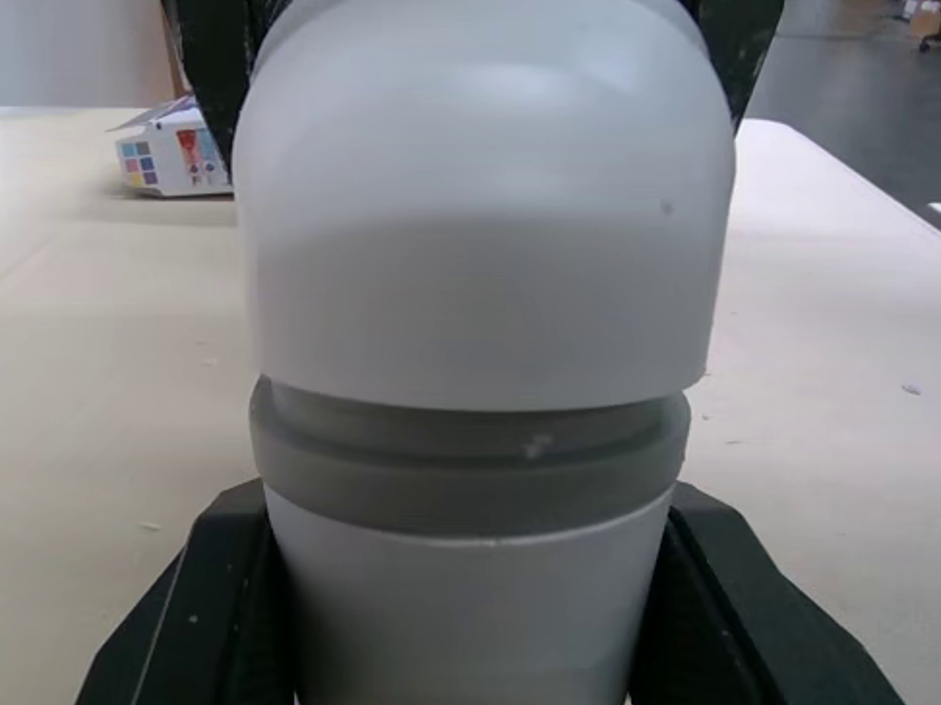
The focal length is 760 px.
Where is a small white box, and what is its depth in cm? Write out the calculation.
Location: (173, 159)
Edge pixels: (151, 109), (183, 196)
Size in the image = √((183 − 151)² + (196 − 109)²) = 93 px
Physical size ≈ 4.1 cm
Distance = focal length × physical size ÷ size in the image = 760 × 4.1 ÷ 93 = 33.5 cm
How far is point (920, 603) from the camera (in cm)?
15.5
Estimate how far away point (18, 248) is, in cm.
32.3
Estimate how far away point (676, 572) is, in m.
0.07
